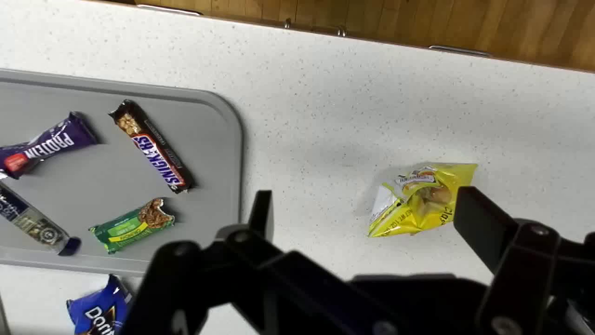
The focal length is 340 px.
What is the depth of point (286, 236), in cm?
51.4
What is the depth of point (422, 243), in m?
0.515
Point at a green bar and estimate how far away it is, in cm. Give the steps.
Pixel: (132, 225)
Endpoints: (100, 241), (165, 211)
Span in the image = √((165 - 100)² + (241 - 211)²) = 72 px
True span ≈ 10.8 cm
Depth = focal length × true span / span in the image = 340 × 10.8 / 72 = 51.0 cm
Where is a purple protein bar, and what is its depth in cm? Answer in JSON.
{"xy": [51, 144], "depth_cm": 42.5}
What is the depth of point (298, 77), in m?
0.413
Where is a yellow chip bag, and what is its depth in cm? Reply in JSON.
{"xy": [418, 199], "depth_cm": 40.2}
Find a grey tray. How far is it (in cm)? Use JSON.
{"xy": [218, 139], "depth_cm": 44.8}
